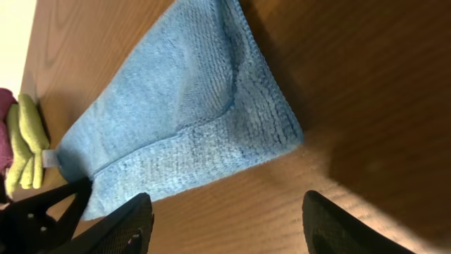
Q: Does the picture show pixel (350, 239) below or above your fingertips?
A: Pixel (350, 239) appears below the fingertips in the picture.
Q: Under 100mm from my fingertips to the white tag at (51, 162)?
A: No.
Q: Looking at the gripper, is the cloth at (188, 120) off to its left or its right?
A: For the cloth at (188, 120), it's left.
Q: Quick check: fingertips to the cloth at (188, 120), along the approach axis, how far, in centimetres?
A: About 5.8cm along the axis.
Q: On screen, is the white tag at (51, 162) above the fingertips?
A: Yes.
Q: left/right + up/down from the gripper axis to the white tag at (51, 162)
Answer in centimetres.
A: Go 23.3cm left and 10.0cm down.
